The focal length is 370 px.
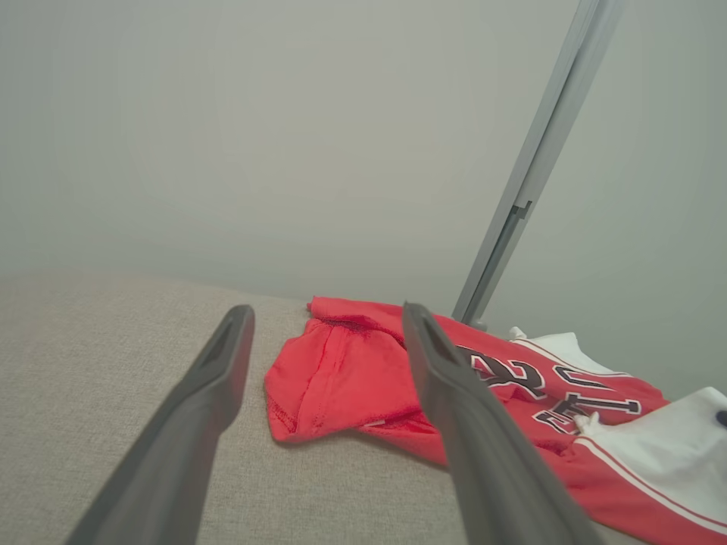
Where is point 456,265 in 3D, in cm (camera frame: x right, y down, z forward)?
(17.8, -1.3, 74.2)

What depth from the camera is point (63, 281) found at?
0.37 meters

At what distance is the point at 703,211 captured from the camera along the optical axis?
2.437 ft

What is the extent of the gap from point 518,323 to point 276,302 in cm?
59.1

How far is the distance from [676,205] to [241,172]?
80.5 centimetres

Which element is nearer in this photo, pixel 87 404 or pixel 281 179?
pixel 87 404

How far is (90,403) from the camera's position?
0.23 meters

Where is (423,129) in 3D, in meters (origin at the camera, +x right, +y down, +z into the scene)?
(0.099, -0.235, 0.621)

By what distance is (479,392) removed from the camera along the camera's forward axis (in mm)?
77

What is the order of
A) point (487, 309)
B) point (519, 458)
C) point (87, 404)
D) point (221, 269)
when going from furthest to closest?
point (487, 309)
point (221, 269)
point (87, 404)
point (519, 458)

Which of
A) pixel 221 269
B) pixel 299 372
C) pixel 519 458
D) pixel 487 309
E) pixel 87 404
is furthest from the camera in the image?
pixel 487 309

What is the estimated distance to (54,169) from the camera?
55.2 centimetres

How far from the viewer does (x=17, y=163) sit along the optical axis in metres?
0.54

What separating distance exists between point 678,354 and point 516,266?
0.48 m

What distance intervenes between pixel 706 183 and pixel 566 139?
0.30 meters

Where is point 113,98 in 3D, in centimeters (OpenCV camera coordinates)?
(-37.5, -26.2, 52.4)

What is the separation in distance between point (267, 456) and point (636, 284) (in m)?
0.85

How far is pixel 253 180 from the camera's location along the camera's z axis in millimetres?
614

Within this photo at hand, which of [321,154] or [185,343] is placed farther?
[321,154]

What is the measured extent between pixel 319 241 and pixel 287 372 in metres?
0.41

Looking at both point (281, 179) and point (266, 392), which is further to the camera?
point (281, 179)

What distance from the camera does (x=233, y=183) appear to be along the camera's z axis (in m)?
0.61

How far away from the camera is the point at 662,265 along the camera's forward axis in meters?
0.79
